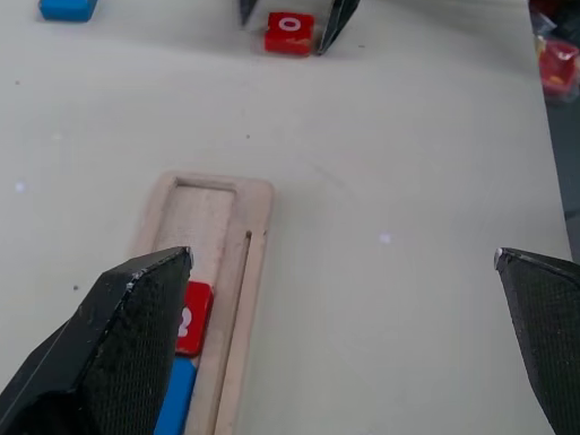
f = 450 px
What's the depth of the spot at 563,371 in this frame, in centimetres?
7.4 centimetres.
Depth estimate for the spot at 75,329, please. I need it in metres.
0.064 metres.
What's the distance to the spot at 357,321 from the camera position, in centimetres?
19.7 centimetres.
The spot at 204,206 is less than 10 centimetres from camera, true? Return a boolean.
False
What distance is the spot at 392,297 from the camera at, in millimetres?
203 millimetres.
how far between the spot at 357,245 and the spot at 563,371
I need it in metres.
0.145 metres.
